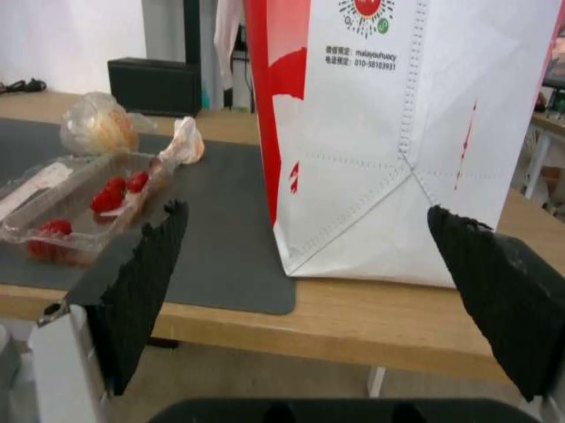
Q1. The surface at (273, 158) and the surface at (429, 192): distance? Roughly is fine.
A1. roughly 15 cm

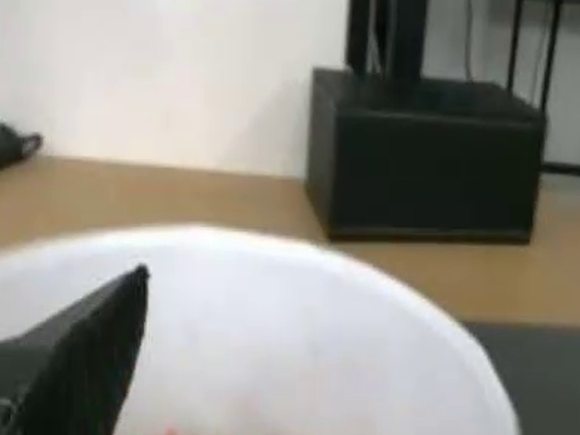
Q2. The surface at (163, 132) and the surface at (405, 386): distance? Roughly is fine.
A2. roughly 53 cm

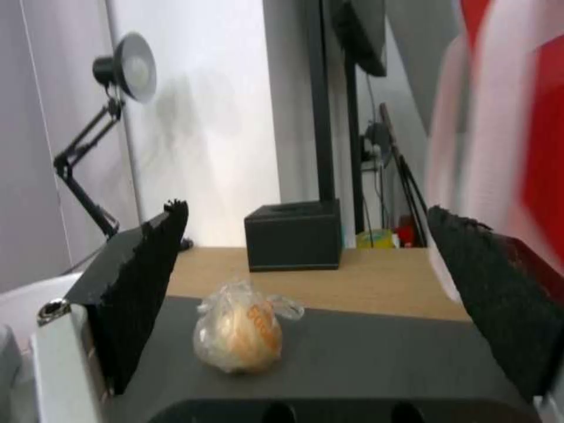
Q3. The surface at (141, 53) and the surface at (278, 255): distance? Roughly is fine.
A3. roughly 52 cm

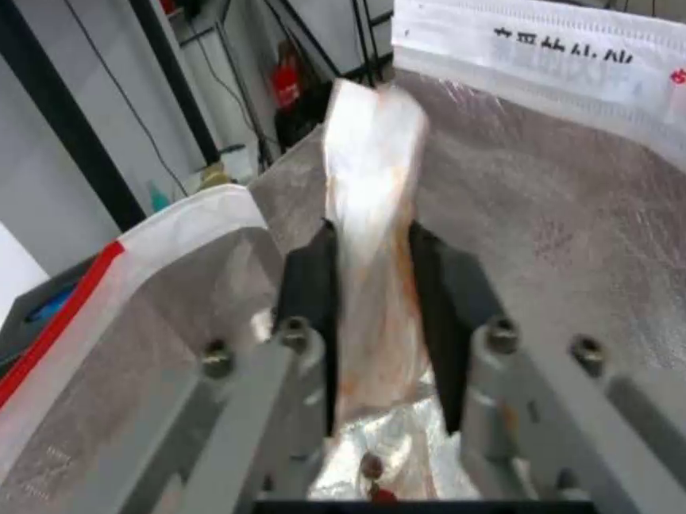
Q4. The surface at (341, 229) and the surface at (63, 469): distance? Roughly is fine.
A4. roughly 20 cm

